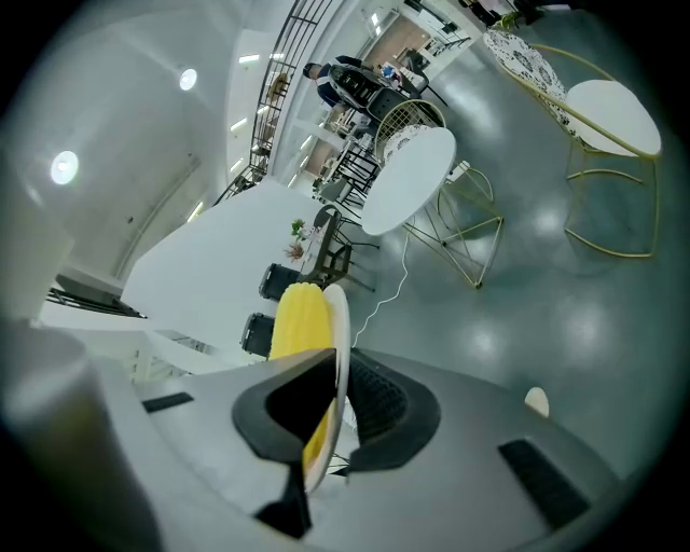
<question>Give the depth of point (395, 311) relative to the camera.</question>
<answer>1241 millimeters</answer>
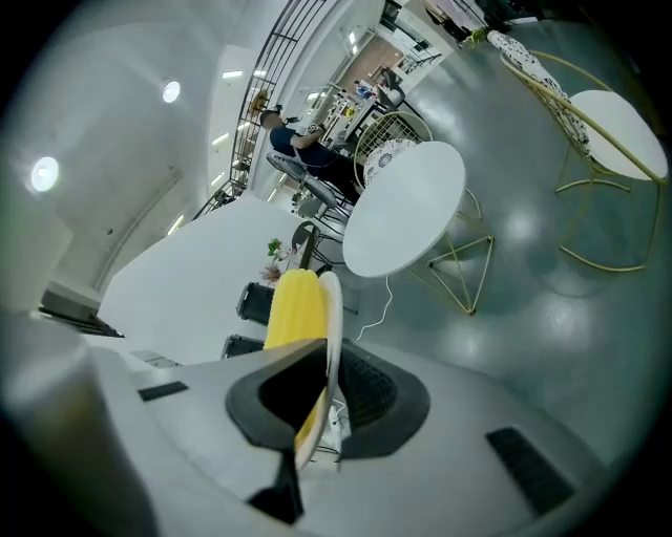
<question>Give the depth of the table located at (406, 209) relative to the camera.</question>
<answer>403 millimeters</answer>
